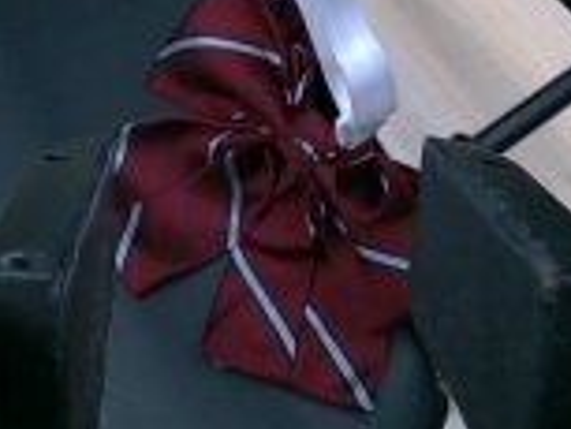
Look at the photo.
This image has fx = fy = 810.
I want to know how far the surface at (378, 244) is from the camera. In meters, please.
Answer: 0.265
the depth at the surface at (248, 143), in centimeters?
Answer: 28.0
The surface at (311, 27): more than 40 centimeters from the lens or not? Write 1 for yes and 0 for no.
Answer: 0
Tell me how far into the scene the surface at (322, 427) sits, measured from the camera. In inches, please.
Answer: 11.1
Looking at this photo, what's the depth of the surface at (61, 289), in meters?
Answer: 0.070
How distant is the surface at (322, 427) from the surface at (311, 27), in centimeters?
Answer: 15.5
